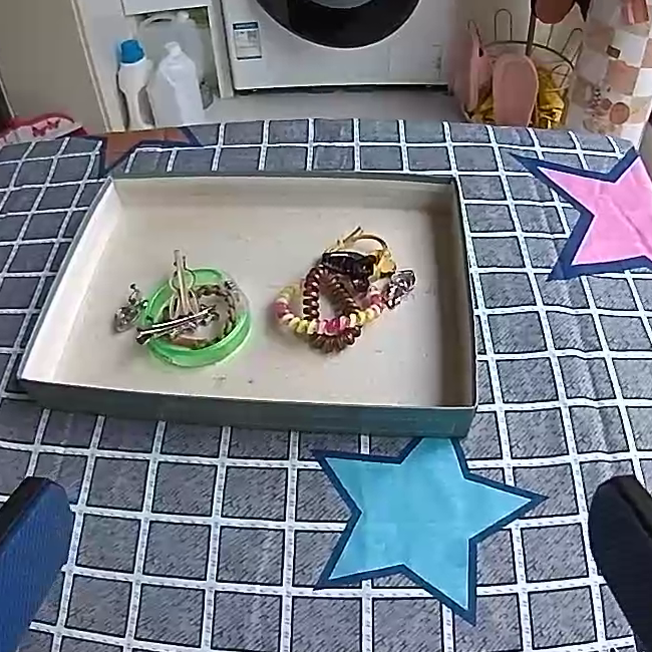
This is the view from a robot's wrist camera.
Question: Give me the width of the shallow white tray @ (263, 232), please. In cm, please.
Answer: about 30.4 centimeters

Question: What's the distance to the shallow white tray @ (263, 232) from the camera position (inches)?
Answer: about 19.1 inches

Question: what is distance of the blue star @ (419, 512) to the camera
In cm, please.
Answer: about 33.9 centimeters

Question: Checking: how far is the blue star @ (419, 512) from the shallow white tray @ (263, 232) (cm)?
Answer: about 25.3 centimeters

